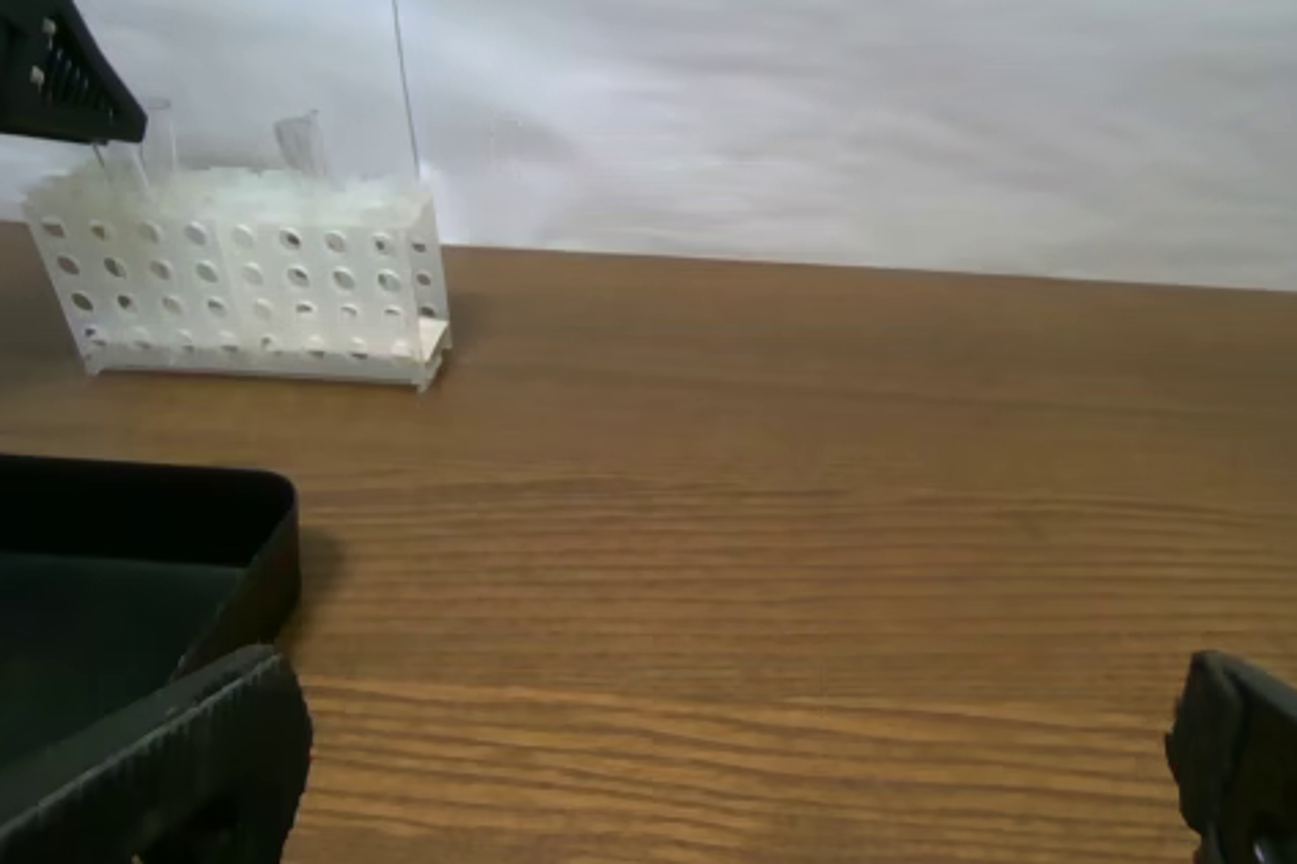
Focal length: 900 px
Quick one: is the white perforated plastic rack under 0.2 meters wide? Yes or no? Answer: Yes.
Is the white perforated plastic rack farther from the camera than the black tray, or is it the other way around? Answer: white perforated plastic rack
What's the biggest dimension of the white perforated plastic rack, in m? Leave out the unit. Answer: 0.190
